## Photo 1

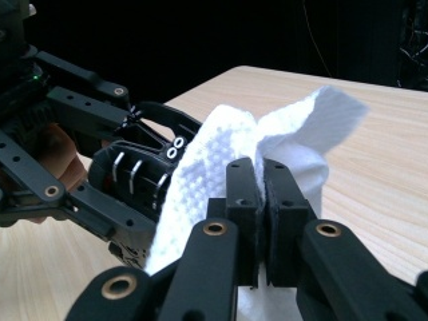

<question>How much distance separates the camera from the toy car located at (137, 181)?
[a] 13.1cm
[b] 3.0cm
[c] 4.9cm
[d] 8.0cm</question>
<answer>[a] 13.1cm</answer>
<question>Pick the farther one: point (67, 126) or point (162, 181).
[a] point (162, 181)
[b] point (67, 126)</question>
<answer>[b] point (67, 126)</answer>
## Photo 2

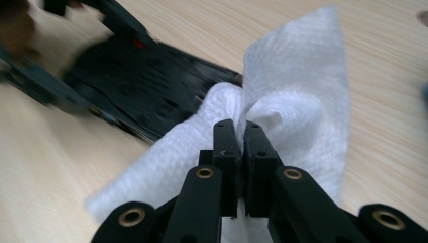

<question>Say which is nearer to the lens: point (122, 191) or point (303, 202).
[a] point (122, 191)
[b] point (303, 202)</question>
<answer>[b] point (303, 202)</answer>
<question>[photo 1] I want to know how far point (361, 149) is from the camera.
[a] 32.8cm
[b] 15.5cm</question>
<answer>[a] 32.8cm</answer>
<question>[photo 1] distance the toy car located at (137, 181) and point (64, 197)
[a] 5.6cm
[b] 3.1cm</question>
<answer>[b] 3.1cm</answer>
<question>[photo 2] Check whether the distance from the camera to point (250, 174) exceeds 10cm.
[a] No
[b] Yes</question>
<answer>[a] No</answer>
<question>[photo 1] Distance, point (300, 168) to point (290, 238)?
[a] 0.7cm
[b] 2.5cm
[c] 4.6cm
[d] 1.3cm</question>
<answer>[c] 4.6cm</answer>
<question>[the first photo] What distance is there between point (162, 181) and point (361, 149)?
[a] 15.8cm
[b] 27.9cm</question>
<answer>[b] 27.9cm</answer>
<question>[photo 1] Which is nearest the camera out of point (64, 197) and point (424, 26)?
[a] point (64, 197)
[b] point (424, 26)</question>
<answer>[a] point (64, 197)</answer>
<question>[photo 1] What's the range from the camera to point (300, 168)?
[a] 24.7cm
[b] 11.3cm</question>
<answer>[b] 11.3cm</answer>
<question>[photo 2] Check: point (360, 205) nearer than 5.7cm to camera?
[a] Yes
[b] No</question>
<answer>[b] No</answer>
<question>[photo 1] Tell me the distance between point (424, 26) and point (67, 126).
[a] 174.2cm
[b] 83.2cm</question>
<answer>[a] 174.2cm</answer>
